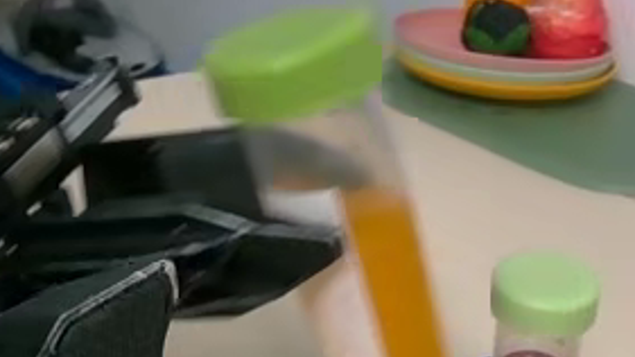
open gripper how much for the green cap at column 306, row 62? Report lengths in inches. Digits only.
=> 1.3
